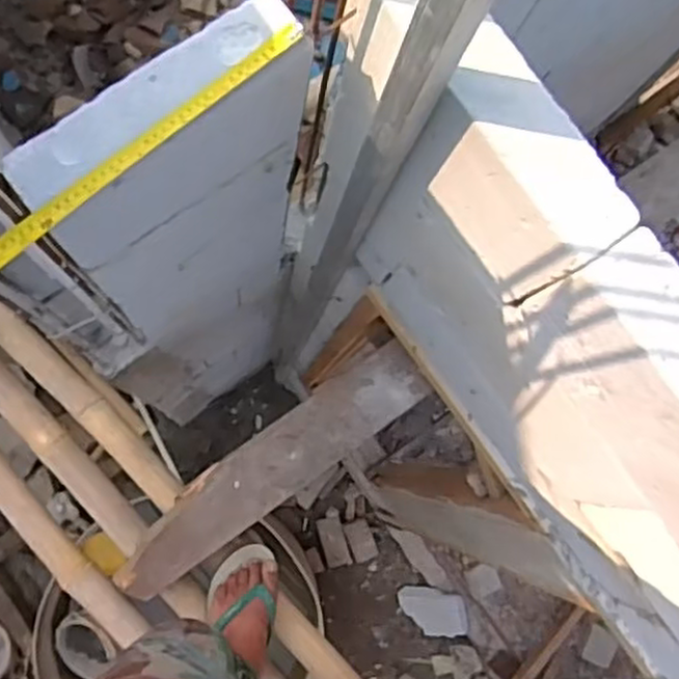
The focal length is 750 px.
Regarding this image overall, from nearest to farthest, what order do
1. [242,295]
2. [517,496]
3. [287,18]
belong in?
[287,18], [517,496], [242,295]

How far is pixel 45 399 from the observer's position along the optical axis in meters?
1.366

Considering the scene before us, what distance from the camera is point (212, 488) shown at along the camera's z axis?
4.280 feet

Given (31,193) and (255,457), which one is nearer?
(31,193)

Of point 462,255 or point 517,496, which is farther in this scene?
point 517,496

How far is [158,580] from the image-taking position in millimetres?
1294

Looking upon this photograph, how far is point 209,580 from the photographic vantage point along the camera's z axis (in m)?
1.343

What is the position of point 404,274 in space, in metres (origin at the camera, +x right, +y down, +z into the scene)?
(0.092, -0.092, 1.078)

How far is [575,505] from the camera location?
106.1 centimetres

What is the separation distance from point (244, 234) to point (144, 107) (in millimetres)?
504

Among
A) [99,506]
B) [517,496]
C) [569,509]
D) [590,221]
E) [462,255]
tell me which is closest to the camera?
[590,221]

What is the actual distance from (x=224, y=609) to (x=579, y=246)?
3.108 feet

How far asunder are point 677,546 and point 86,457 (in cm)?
99.9

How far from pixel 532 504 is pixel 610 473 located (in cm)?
32.2

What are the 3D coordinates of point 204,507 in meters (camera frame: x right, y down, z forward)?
(-0.235, 0.291, 1.299)

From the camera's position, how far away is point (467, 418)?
3.985ft

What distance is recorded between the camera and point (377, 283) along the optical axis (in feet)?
3.982

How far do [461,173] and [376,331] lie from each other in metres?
0.623

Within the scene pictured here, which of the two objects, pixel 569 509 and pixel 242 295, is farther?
pixel 242 295

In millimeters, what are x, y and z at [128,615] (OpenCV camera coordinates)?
(-368, 481, 1295)

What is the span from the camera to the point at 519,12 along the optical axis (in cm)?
114.4

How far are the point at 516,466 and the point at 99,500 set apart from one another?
74.2cm

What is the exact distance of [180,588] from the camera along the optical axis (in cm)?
134.8
